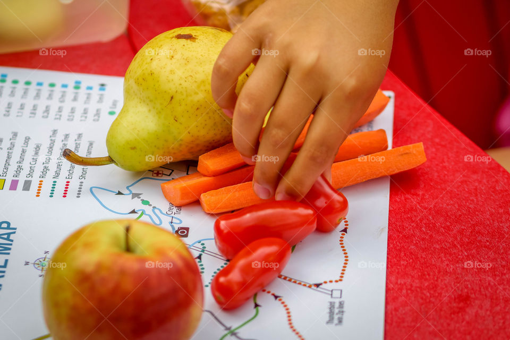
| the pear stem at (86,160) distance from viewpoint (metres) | 0.321 |
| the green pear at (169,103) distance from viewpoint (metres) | 0.313 |
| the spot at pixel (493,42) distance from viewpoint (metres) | 0.439 |
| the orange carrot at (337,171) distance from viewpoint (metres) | 0.329 |
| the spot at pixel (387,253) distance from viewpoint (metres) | 0.307 |
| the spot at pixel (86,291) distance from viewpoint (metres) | 0.245 |
